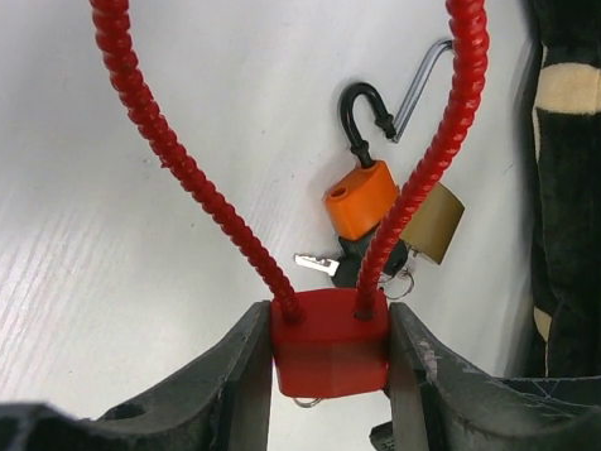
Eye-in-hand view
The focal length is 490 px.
The red padlock seen at [328, 342]: more than 7 inches from the lens or not?
A. Yes
B. No

B

From this vantage point, how far off is the brass padlock seen at [434, 222]?
A. 8.1 inches
B. 12.4 inches
C. 19.0 inches
D. 5.3 inches

B

Looking at this photo, what's the depth of the spot at pixel [400, 277]?
A. 12.7 inches
B. 24.9 inches
C. 48.9 inches
D. 95.7 inches

A

Compute the depth of the orange padlock seen at [362, 197] in camera coordinates.
A. 10.4 inches
B. 4.9 inches

A

